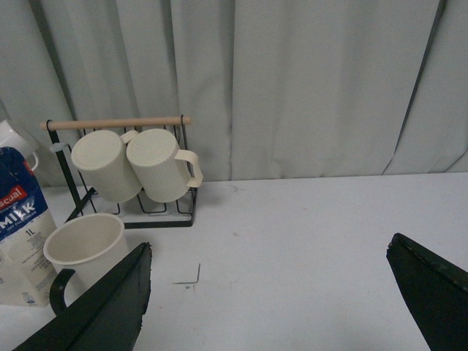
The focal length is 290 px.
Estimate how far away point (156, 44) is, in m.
0.45
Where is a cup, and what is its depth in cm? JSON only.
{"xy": [155, 155], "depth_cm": 41.5}
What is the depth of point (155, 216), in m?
0.53
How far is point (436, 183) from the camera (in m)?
0.63
